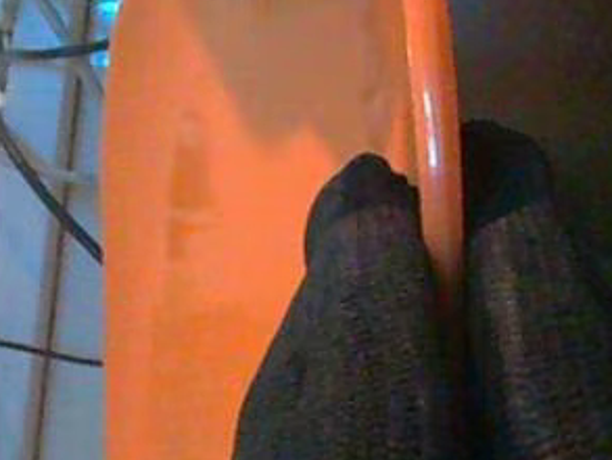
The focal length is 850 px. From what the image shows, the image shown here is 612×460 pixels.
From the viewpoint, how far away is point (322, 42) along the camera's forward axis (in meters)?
0.16

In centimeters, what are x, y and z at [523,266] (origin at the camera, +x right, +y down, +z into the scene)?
(1.8, 0.3, 7.0)

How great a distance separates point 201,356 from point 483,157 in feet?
0.53

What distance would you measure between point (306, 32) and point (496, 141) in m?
0.09

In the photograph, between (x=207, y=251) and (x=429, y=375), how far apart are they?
6.55 inches

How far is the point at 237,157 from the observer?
0.680 ft

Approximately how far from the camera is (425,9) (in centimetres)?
8.6

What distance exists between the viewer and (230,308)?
0.22 meters

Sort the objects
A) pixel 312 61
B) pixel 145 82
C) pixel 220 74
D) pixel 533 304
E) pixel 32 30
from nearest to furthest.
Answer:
pixel 533 304 < pixel 312 61 < pixel 220 74 < pixel 145 82 < pixel 32 30

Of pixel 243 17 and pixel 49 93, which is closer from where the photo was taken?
pixel 243 17

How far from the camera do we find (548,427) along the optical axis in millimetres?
61

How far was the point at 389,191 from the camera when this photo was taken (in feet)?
0.27

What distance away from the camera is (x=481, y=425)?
0.07 meters

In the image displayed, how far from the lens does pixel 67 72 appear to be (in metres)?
0.53

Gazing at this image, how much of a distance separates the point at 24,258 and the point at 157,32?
332 mm

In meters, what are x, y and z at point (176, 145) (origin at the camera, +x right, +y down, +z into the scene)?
(-0.037, -0.025, 0.243)

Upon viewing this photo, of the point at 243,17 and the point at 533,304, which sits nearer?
the point at 533,304

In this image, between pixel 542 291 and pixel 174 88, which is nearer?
pixel 542 291

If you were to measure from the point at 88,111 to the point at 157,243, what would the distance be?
306 mm

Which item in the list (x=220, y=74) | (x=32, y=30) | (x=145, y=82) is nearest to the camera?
(x=220, y=74)

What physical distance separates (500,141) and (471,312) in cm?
2.1

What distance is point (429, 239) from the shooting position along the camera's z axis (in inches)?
3.07

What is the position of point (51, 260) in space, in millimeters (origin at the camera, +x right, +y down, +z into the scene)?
(-160, 18, 546)
